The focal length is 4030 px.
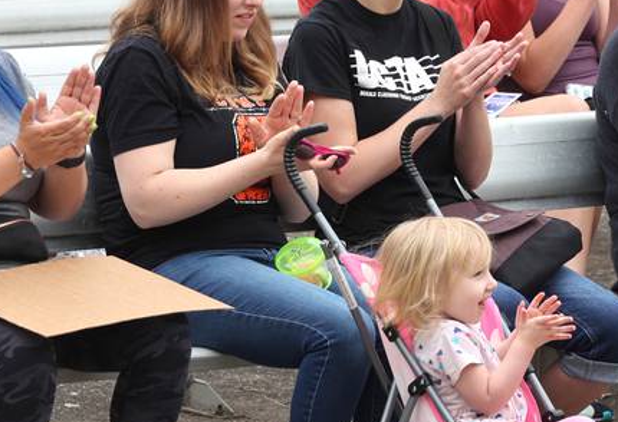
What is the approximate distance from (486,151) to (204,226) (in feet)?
3.34

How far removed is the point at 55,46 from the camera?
14.8 meters

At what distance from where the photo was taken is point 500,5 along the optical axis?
11.7 meters

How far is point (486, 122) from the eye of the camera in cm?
1001

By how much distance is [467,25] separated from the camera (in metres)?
11.5

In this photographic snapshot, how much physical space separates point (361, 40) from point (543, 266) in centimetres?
80

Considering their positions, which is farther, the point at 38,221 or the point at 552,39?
the point at 552,39

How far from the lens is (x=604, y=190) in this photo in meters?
10.9

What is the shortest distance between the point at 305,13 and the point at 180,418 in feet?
4.48

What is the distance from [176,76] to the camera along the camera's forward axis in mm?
9247

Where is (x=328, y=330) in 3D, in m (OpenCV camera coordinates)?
(0.04, 0.26, 8.71)

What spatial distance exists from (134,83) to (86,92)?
0.68 meters

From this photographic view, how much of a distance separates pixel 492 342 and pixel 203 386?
10.8ft

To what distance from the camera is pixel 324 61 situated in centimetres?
980

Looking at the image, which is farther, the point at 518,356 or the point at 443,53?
the point at 443,53

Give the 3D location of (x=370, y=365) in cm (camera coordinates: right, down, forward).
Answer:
(13, 34, 886)

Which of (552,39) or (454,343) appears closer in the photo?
(454,343)

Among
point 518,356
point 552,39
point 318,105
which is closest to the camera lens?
point 518,356

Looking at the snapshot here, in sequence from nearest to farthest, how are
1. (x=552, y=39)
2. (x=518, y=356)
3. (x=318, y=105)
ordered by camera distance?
(x=518, y=356)
(x=318, y=105)
(x=552, y=39)

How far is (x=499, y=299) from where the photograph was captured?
937cm

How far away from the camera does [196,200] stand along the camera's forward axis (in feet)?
29.4

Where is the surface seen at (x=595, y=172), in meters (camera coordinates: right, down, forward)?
(0.77, -0.10, 10.89)

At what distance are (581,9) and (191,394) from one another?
5.30 feet
